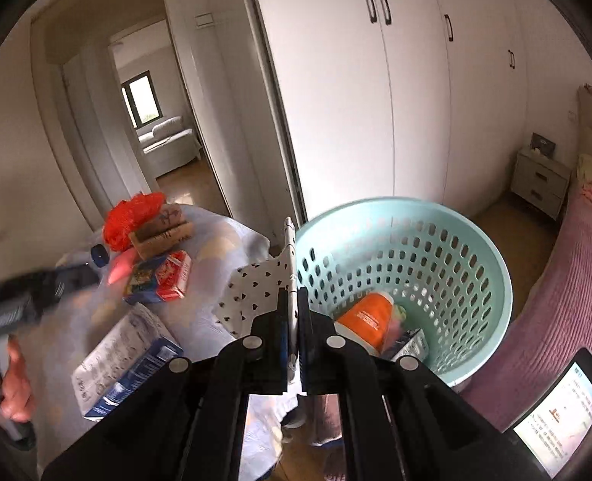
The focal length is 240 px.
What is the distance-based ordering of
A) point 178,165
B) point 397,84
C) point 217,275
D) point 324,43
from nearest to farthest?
point 217,275
point 324,43
point 397,84
point 178,165

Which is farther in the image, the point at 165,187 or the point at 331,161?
the point at 165,187

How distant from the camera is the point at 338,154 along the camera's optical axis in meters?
0.587

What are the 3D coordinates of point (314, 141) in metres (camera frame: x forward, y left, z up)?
(0.538, -0.045, 0.240)

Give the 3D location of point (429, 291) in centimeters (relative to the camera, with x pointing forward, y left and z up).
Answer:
(33.5, -21.9, -8.3)

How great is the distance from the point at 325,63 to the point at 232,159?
70.7 cm

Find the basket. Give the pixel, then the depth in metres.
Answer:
(484, 259), 0.210 metres

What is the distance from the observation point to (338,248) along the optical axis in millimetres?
333

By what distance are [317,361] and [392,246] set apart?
305mm

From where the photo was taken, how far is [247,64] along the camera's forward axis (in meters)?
0.501

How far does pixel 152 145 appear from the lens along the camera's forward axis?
319.1 cm

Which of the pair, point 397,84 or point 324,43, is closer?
point 324,43

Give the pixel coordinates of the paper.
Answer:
(255, 293)

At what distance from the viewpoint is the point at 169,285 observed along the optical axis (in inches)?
8.50

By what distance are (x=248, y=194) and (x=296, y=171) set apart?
65.1cm

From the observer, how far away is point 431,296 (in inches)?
13.35

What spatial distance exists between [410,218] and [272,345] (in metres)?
0.292

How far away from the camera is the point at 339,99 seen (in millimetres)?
502

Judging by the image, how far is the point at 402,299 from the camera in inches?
15.15
